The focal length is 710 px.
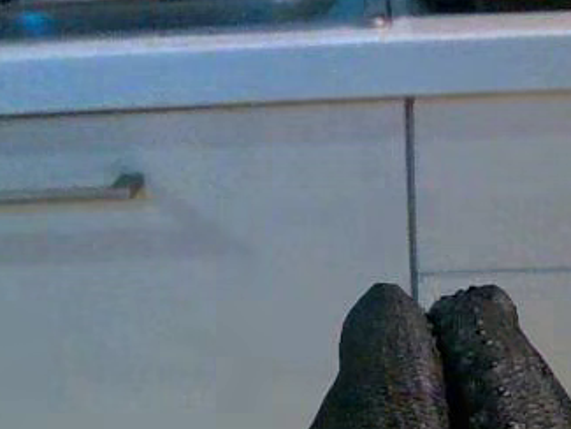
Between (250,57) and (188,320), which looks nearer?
(250,57)

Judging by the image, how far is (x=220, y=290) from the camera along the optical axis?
1.698 feet

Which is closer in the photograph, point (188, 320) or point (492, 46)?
point (492, 46)

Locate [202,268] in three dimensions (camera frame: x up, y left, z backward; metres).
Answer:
(-0.039, 0.057, -0.512)

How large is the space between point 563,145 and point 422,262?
4.90 inches

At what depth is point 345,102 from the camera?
0.450m

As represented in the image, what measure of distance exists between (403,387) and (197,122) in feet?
1.353

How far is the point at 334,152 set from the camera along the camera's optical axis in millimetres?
464

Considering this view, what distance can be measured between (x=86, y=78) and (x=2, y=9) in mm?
541

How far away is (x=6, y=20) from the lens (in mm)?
848

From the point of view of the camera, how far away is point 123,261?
520mm

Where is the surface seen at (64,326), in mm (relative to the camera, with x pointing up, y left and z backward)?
(-85, 164, -550)

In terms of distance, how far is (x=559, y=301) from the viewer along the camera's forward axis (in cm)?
48.3

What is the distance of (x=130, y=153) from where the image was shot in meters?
0.484

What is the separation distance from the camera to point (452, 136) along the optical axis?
449mm

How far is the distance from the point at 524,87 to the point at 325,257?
0.578 feet

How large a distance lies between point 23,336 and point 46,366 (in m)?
0.030

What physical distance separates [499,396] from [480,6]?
1.714ft

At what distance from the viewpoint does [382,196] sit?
18.56 inches

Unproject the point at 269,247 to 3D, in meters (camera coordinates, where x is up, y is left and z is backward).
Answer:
(-0.024, 0.010, -0.498)
